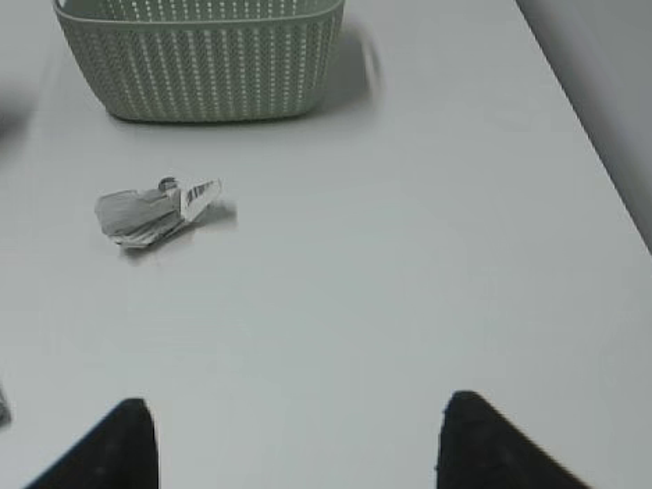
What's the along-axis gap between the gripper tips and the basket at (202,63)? About 373 mm.
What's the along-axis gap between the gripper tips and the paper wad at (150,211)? About 311 mm.
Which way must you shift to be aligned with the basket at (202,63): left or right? Left.
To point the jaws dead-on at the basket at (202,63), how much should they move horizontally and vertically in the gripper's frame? 57 mm left, 35 mm up.
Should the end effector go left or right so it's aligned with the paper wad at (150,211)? Left.
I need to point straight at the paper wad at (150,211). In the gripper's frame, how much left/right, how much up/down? 87 mm left, 46 mm down.
